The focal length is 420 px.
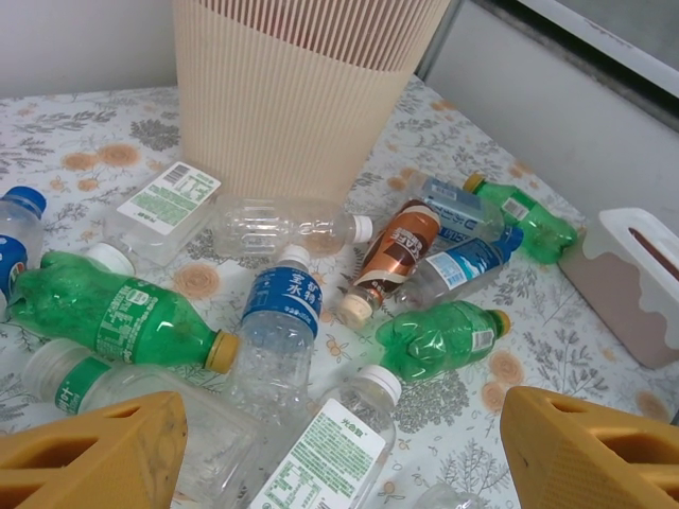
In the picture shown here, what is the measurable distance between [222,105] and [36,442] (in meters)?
0.357

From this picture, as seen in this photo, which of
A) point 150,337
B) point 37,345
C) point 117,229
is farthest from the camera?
point 117,229

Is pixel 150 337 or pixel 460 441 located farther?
pixel 460 441

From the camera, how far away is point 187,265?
40.3 cm

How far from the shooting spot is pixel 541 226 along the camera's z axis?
54.5cm

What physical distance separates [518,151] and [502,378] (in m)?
0.605

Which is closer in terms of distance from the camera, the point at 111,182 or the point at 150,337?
the point at 150,337

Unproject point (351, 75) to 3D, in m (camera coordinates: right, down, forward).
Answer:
(0.014, -0.146, 0.339)

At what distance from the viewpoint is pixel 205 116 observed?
395 millimetres

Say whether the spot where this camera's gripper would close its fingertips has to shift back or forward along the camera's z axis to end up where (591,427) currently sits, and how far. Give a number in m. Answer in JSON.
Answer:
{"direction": "back", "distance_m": 0.024}

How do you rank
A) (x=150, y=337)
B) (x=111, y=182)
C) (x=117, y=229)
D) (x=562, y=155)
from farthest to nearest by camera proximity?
(x=562, y=155) → (x=111, y=182) → (x=117, y=229) → (x=150, y=337)

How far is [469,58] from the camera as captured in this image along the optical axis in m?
0.894

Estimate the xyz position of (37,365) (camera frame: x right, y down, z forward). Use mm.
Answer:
(-198, 74, 275)

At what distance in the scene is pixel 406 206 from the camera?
467 mm

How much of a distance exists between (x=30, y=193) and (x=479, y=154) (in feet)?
2.110

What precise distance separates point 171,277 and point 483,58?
799mm

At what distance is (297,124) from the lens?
378 mm

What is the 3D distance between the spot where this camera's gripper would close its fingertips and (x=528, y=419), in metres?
0.038

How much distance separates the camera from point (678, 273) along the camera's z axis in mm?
501

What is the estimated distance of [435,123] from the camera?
74.9cm

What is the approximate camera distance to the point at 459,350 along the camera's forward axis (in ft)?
1.196

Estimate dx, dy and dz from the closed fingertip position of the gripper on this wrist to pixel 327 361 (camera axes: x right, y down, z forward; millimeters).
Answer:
(-9, 62, 287)

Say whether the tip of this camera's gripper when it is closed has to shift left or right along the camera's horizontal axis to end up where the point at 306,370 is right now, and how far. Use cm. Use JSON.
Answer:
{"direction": "left", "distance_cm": 2.3}

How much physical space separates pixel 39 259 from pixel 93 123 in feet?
0.705

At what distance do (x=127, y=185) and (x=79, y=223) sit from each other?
70mm

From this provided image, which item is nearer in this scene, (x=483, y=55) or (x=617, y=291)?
(x=617, y=291)

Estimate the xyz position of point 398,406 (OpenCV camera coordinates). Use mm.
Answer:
(57, 135, 371)
